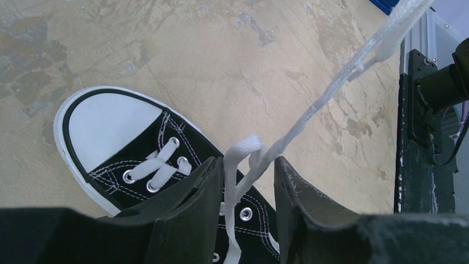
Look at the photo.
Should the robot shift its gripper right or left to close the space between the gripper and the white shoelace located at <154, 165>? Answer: Left.
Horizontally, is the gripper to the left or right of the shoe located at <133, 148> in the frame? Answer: Right.
